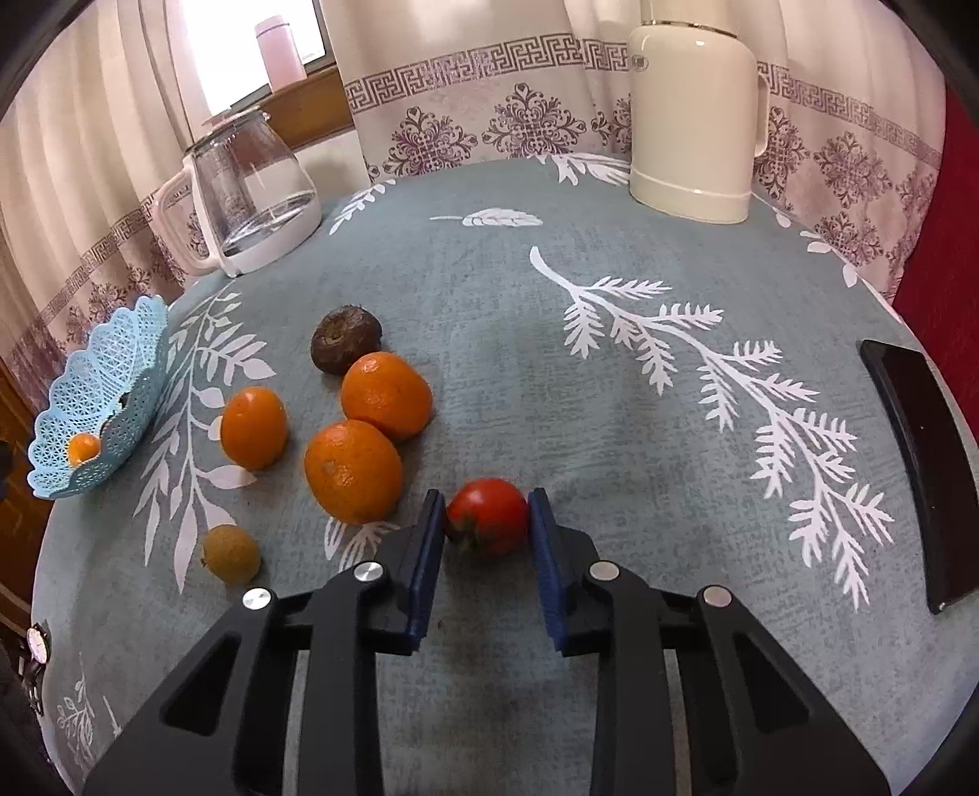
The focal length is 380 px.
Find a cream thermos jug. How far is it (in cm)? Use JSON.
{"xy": [695, 110], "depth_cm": 19.7}
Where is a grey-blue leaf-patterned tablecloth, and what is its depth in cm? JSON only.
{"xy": [612, 391], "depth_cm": 15.9}
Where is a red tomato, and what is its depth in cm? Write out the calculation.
Location: (487, 516)
Edges: (488, 477), (488, 555)
Apparent span = 555 - 477 = 78 px
Actual span ≈ 2.4 cm
Depth = focal length · actual span / apparent span = 380 · 2.4 / 78 = 11.7 cm
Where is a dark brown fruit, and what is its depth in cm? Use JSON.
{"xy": [344, 347], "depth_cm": 19.0}
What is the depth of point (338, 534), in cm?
13.8
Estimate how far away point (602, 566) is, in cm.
7.5
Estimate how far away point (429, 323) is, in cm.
21.4
